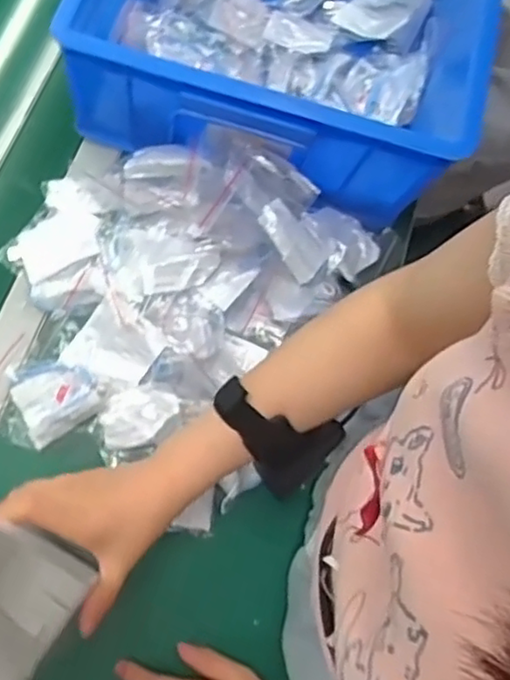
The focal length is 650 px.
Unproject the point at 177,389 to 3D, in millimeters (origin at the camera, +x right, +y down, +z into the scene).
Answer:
(-68, 38, 556)

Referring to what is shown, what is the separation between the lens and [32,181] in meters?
0.614

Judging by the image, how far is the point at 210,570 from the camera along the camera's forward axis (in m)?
0.564

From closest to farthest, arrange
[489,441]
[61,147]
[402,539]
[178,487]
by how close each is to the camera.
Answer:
1. [489,441]
2. [402,539]
3. [178,487]
4. [61,147]

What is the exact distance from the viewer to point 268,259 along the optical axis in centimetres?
57.7

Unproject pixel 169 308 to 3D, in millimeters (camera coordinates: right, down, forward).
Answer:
(-75, -29, 557)

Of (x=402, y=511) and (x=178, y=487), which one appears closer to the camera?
(x=402, y=511)

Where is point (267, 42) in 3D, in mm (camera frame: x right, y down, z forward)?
(14, -314, 647)

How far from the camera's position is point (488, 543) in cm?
22.8

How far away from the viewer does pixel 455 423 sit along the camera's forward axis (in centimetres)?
26.1

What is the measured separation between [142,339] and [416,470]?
12.92 inches

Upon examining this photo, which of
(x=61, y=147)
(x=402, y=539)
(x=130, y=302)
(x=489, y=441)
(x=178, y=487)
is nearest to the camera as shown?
(x=489, y=441)

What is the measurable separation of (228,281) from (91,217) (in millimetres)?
146

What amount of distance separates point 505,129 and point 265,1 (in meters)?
0.396

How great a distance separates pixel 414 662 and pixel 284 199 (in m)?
0.415

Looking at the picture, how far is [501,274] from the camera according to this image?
1.017 ft

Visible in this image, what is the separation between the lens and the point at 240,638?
55.8 cm

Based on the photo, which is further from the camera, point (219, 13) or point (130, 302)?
point (219, 13)

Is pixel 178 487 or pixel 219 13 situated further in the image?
pixel 219 13

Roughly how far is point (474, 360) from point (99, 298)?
0.377 m

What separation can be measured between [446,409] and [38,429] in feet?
1.259

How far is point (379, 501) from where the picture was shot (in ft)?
0.961

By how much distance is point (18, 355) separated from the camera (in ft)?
1.800
